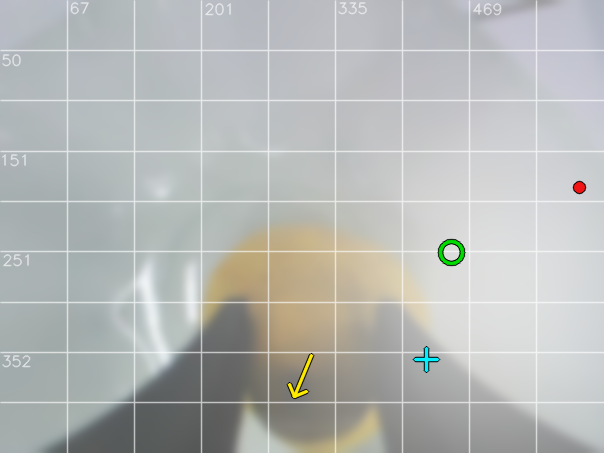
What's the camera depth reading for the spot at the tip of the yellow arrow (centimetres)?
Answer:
10.1 centimetres.
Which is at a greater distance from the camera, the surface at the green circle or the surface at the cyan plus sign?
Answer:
The surface at the green circle.
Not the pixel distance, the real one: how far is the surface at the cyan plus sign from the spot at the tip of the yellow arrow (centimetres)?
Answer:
3.1 centimetres.
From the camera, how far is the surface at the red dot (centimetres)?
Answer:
16.9 centimetres.
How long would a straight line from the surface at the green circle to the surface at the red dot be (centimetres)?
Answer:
5.1 centimetres.
